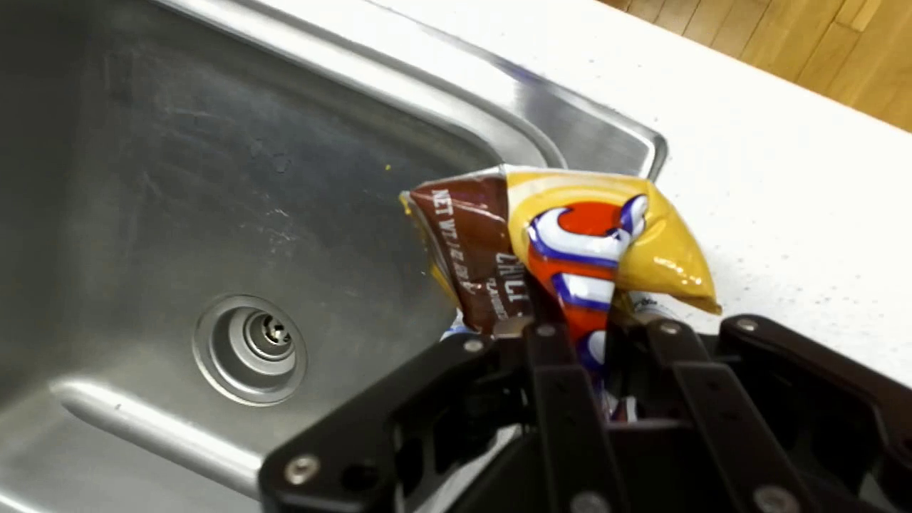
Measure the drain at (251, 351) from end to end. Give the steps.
Actual size: about 11.2 cm
Endpoints: (208, 309), (292, 392)
Apparent size = sqrt((292 - 208)^2 + (392 - 309)^2) = 118 px
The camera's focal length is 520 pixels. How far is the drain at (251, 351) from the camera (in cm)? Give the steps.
Distance from the camera = focal length * actual size / apparent size = 520 * 11.2 / 118 = 49.4 cm
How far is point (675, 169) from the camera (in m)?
0.259
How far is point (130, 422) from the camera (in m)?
0.521
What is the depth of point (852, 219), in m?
0.253
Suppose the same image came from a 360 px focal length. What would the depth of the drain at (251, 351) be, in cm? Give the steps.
Distance from the camera = focal length * actual size / apparent size = 360 * 11.2 / 118 = 34.2 cm
